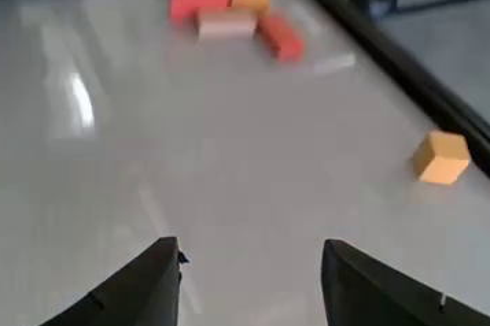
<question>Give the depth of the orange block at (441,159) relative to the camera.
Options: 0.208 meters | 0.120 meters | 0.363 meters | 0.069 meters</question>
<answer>0.363 meters</answer>
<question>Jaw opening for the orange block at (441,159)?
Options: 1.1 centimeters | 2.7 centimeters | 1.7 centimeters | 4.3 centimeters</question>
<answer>4.3 centimeters</answer>
